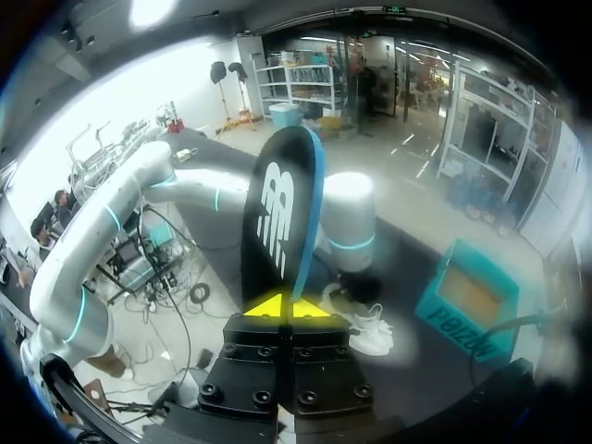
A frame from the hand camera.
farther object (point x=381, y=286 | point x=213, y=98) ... point x=213, y=98
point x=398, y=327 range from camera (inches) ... 19.6
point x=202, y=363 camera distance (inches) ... 41.8
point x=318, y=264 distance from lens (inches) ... 27.8
